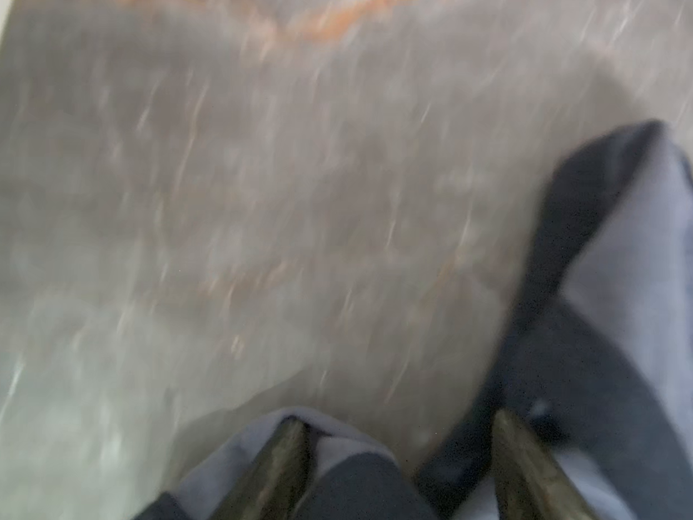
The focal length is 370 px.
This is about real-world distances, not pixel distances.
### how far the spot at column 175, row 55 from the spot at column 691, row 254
5.8 in

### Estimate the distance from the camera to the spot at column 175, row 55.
3.9 in

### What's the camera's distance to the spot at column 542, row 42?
3.6 in

